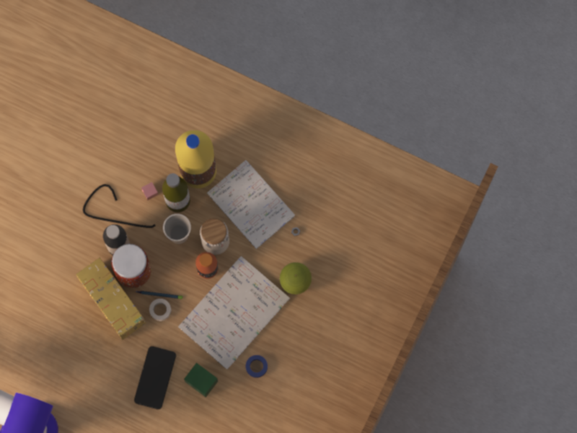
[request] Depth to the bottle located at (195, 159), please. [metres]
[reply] 4.80 metres
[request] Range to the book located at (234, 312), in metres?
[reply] 4.97 metres
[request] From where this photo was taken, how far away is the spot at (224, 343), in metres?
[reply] 4.96 metres
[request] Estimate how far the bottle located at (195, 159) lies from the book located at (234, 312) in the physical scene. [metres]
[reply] 0.41 metres
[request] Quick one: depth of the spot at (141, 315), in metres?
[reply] 4.91 metres
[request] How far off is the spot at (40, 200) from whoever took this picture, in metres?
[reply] 5.04 metres
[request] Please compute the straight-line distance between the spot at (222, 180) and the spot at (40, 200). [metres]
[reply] 0.44 metres
